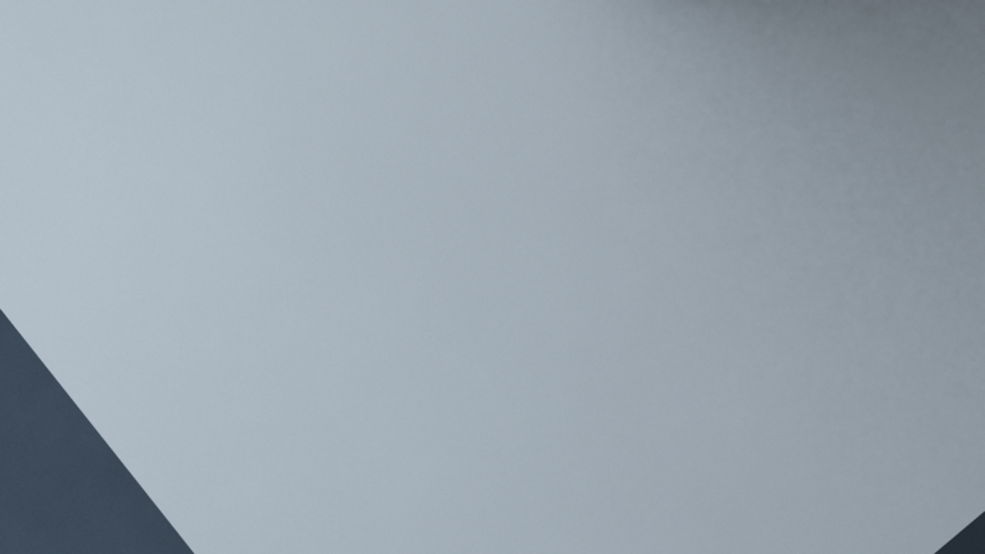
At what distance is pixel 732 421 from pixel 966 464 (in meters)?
0.05

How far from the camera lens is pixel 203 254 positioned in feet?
1.34

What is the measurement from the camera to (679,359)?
0.41 meters

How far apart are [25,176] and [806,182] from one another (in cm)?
15.6

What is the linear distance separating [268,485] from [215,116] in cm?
7.5

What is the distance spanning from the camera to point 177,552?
2.226 feet

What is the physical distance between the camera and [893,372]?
15.95 inches

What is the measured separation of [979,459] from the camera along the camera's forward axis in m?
0.40

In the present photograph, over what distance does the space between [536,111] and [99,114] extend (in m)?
0.09

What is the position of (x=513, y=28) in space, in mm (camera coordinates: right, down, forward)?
(4, -50, 414)

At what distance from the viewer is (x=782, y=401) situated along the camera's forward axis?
40.4cm

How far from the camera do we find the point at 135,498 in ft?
2.23

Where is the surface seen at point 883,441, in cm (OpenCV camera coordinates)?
(7.7, 3.2, 40.3)

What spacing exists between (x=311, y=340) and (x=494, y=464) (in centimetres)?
4.4

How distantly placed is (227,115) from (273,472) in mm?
72

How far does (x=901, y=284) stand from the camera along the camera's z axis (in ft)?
1.34

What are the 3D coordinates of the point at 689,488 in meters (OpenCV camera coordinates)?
(0.039, 0.041, 0.402)

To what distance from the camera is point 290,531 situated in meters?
0.40
